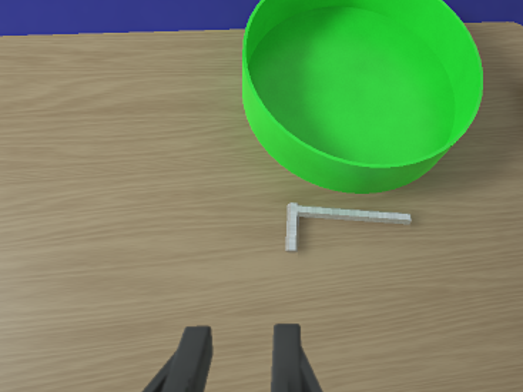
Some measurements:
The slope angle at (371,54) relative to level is 0°.
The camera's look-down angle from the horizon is 69°.
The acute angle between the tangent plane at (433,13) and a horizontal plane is 90°.
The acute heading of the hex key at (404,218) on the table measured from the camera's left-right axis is 4°.
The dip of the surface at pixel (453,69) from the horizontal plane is 88°.
